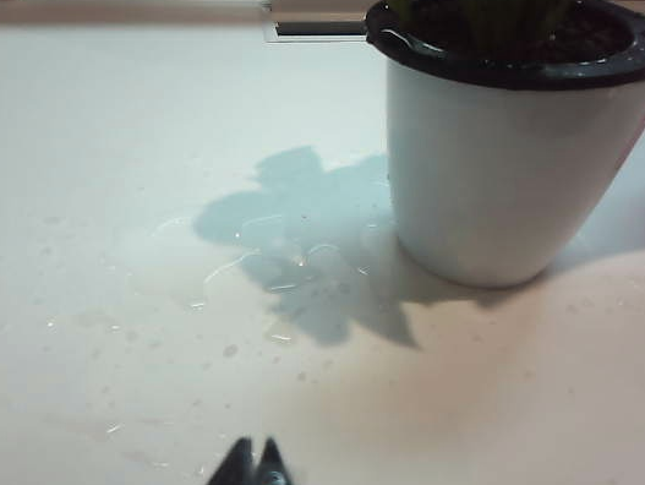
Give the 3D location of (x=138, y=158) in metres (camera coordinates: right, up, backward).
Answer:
(-0.133, 0.061, -0.399)

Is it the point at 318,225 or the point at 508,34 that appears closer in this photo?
the point at 508,34

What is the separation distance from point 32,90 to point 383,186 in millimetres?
322

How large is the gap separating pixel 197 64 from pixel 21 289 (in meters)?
0.323

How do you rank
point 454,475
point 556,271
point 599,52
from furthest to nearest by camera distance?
point 556,271
point 599,52
point 454,475

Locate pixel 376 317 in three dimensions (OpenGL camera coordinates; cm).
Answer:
(2.8, -3.9, -28.7)

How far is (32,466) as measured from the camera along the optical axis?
217mm

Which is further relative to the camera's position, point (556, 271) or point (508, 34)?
point (556, 271)

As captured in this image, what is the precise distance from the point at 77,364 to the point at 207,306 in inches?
2.60

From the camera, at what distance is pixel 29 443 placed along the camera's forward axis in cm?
22.4

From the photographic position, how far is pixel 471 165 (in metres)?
0.243

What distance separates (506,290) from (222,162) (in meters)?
0.214

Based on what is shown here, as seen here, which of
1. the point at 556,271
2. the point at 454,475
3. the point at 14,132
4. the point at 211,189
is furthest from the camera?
the point at 14,132

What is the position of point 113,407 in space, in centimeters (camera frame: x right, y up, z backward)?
(-9.0, -7.1, -23.9)

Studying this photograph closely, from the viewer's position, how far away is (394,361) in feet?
0.873

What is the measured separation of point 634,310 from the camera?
30.1cm

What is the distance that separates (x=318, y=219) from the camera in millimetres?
352

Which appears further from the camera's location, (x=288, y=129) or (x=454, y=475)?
(x=288, y=129)

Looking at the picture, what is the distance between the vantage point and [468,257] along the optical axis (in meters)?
0.289

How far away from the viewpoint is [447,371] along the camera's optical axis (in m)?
0.263

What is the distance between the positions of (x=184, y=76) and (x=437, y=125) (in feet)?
1.133

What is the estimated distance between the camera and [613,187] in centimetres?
39.6

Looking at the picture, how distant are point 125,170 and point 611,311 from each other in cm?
31.5
